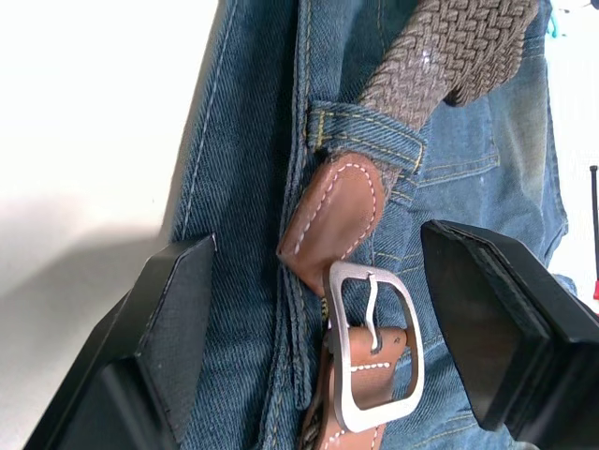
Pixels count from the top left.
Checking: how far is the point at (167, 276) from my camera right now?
7.4 cm

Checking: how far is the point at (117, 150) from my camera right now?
9.9 cm

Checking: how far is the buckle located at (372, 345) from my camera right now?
9.7 cm

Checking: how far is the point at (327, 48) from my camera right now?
11.4 cm

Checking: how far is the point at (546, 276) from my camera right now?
6.5 cm

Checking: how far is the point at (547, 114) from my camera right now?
29.0 cm

